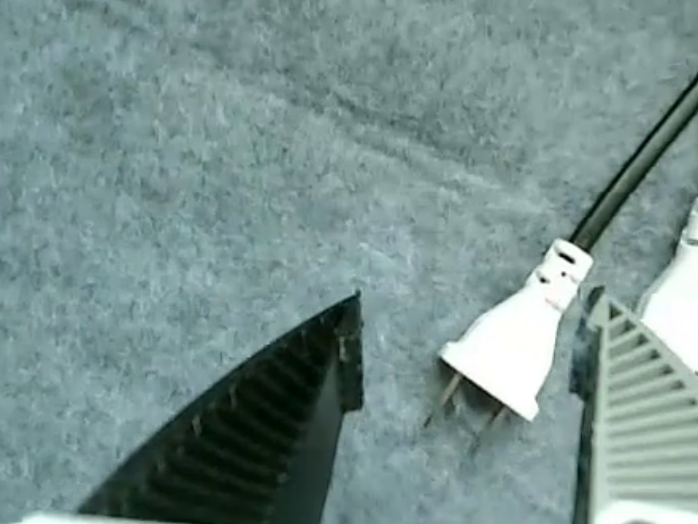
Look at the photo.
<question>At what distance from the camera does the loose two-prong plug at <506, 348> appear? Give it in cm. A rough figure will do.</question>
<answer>16 centimeters</answer>
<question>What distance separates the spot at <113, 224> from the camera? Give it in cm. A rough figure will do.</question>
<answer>17 centimeters</answer>
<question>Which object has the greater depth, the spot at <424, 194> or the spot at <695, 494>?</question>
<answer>The spot at <424, 194></answer>
